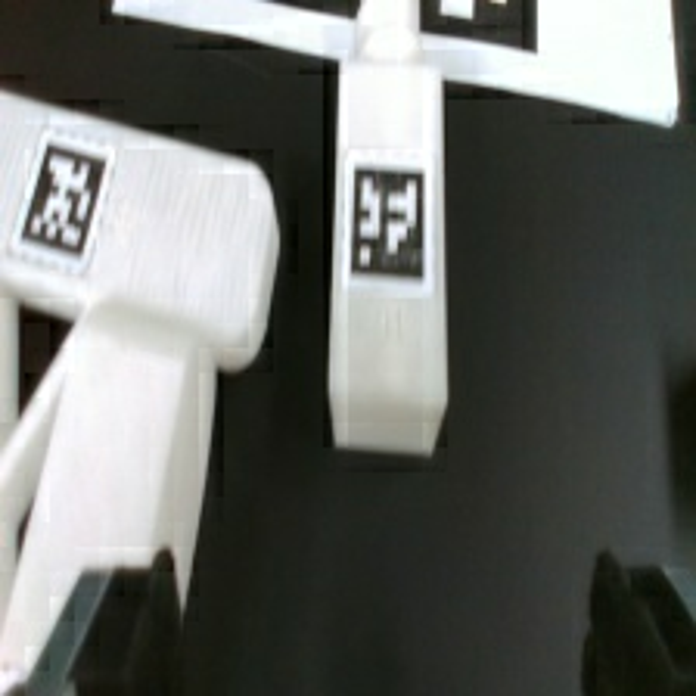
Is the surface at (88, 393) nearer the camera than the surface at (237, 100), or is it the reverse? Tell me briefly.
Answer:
The surface at (88, 393), it seems.
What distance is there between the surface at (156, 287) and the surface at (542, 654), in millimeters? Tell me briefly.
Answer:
Close to 126 millimeters.
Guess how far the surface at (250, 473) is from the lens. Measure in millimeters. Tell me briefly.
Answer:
Around 153 millimeters.
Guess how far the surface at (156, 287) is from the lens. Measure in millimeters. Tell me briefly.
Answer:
About 144 millimeters.
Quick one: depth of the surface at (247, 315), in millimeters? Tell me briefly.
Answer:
About 141 millimeters.
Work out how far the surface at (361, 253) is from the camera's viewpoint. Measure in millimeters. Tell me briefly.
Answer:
The camera is 134 millimeters from the surface at (361, 253).
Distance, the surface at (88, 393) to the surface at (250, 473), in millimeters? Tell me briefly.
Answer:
Estimated: 47 millimeters.
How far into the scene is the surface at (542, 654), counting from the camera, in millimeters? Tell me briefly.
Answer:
The depth is 141 millimeters.
